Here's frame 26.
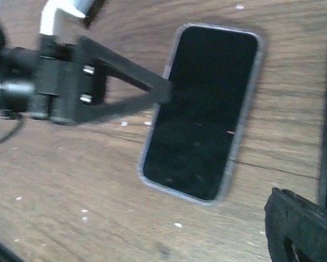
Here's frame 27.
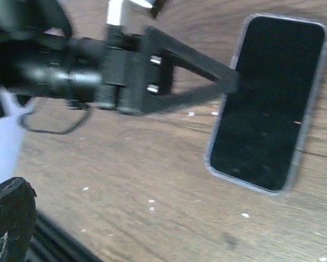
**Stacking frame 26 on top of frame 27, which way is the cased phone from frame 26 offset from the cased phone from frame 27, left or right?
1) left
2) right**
1)

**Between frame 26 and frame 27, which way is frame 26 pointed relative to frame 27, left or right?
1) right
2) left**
1)

